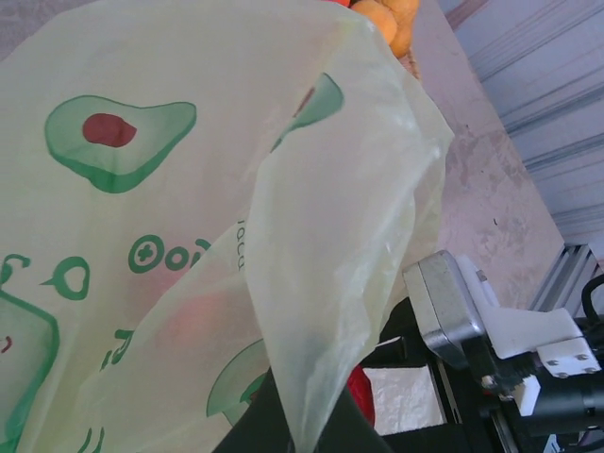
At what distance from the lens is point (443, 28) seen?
580 millimetres

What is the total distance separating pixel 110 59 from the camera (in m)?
0.25

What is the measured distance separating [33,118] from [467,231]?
482 millimetres

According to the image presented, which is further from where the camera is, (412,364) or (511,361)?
(412,364)

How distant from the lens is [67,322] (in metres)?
0.21

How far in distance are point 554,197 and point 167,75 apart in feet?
2.27

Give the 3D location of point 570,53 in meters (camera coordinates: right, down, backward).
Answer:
(0.411, -0.258, -0.550)

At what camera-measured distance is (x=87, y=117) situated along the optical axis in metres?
0.24

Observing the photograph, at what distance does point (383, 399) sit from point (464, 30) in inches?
24.08

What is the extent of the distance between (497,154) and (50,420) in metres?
0.63

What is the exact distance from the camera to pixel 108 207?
0.24 meters

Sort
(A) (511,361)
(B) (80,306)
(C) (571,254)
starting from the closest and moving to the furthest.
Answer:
1. (A) (511,361)
2. (B) (80,306)
3. (C) (571,254)

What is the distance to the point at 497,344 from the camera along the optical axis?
0.460 feet

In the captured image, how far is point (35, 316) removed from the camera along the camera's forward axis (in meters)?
0.20

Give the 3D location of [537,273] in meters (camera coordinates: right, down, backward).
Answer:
(0.370, 0.076, -0.564)

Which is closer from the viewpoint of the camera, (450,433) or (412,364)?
(450,433)

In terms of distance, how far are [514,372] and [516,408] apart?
0.171 feet

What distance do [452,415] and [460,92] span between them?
51.1cm

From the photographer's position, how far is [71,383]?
0.21 meters

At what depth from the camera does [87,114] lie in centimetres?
23.6

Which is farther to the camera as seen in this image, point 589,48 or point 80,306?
point 589,48

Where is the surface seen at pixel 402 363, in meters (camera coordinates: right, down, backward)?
(0.068, 0.092, -0.240)

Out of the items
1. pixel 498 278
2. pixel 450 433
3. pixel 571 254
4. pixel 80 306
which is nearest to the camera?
pixel 450 433
